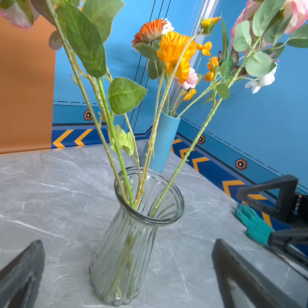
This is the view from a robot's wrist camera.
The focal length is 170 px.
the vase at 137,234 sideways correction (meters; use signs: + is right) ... 0.013
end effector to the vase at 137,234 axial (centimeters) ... 10.0
